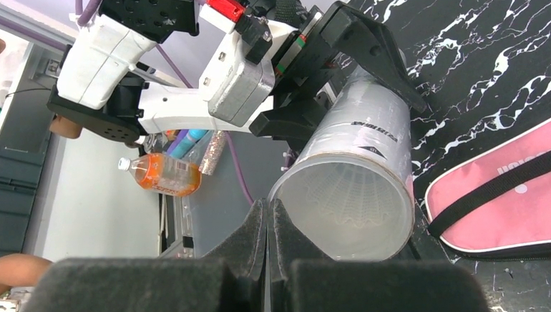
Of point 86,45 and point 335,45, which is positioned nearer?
point 335,45

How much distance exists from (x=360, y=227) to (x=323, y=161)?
0.158 feet

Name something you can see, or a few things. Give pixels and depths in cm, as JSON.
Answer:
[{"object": "orange bottle", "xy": [162, 173], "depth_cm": 75.8}, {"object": "white shuttlecock", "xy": [347, 200], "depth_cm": 17.4}]

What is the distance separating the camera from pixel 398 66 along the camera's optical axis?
10.29 inches

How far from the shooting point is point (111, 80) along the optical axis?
363 millimetres

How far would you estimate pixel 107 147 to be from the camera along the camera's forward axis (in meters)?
2.564

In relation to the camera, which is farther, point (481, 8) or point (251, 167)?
point (251, 167)

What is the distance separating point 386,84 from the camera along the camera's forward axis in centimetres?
24.1

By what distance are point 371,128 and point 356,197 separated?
39 mm

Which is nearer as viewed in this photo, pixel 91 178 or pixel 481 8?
pixel 481 8

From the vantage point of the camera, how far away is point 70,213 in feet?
6.937

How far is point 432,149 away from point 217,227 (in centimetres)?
50.3

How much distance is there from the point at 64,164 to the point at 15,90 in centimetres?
182.7

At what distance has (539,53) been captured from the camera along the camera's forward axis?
365 millimetres

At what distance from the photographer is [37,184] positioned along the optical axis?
201.4 cm

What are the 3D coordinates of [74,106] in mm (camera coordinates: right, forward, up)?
(-258, 392, 63)

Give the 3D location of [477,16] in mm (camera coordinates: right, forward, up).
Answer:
(279, 430, 192)

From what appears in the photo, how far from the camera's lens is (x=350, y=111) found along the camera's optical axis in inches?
7.77
